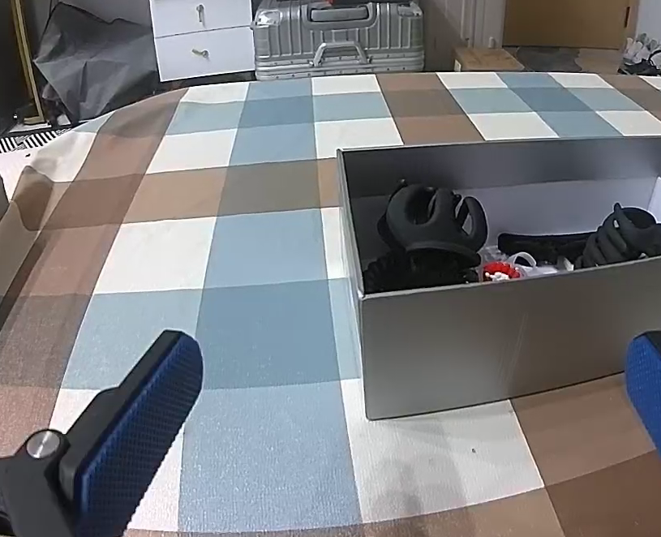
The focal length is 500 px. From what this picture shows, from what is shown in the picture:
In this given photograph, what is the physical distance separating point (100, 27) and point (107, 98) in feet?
1.20

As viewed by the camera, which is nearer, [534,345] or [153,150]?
[534,345]

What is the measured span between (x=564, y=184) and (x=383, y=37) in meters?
1.17

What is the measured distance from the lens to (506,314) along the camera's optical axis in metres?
0.15

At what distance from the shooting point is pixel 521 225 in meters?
0.24

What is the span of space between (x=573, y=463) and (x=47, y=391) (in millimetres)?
218

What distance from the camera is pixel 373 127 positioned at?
380mm

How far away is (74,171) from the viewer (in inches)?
13.82

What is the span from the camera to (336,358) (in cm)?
20.9

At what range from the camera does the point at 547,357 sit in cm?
16.9

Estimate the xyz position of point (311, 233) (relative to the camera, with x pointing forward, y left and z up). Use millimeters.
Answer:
(278, 10, 19)

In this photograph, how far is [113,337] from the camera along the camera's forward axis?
22.1cm

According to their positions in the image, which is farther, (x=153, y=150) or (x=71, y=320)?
(x=153, y=150)

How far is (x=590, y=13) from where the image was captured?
1.85m

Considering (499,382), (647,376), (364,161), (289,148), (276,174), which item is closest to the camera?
(647,376)

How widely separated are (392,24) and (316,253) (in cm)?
116.3

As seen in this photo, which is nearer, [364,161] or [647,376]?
[647,376]

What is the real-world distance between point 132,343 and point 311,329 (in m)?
0.09

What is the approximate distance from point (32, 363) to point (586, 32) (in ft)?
8.01

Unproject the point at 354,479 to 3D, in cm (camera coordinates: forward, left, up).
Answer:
(16.5, -0.6, -7.5)

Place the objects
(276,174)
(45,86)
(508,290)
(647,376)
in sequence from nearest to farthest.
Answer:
(647,376) → (508,290) → (276,174) → (45,86)

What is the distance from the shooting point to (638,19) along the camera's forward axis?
1.85 m

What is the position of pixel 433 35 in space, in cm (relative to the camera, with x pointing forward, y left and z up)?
(142.7, -31.2, 73.3)
